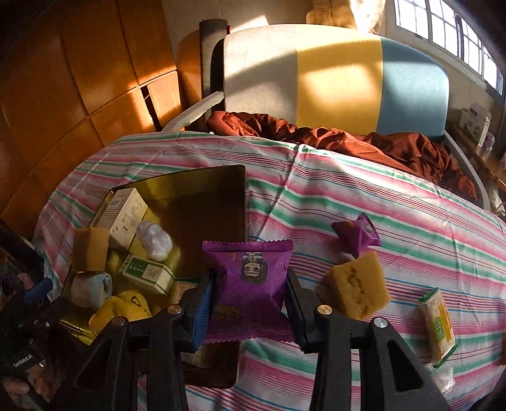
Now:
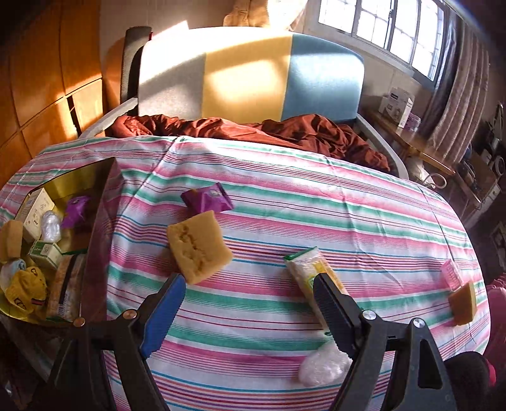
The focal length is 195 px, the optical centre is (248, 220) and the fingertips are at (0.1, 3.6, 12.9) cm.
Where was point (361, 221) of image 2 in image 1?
[464, 261]
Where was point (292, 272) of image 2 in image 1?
[424, 313]
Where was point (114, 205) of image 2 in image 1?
[243, 223]
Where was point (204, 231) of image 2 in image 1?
[370, 275]
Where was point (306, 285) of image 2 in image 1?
[432, 325]
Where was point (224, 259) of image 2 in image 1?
[383, 303]
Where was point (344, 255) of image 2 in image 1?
[452, 296]
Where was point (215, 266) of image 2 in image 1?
[375, 309]
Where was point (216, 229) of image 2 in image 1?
[380, 273]
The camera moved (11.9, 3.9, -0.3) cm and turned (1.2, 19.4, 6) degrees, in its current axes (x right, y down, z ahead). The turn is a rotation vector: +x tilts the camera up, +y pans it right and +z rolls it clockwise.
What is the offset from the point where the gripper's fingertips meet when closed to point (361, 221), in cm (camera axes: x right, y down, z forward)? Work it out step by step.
Match in image 1: (464, 261)
Lens distortion: too large to triangulate
Estimated depth ≈ 29.7 cm
Right of the camera ≈ 19.7 cm
Down from the camera ≈ 0.1 cm
Offset = (right, down, depth) - fingertips = (19.7, 0.1, 29.7) - (0.1, 3.6, 12.9) = (19.6, -3.5, 16.8) cm
Would the fingertips close on that exact spot? no
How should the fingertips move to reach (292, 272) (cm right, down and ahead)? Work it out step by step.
Match in image 1: (424, 313)
Lens distortion: too large to triangulate
Estimated depth ≈ 21.3 cm
Right of the camera ≈ 4.9 cm
Down from the camera ≈ 6.0 cm
Offset = (right, down, depth) - fingertips = (4.9, 6.0, 21.3) - (0.1, 3.6, 12.9) = (4.8, 2.4, 8.4) cm
Would the fingertips close on that exact spot? no
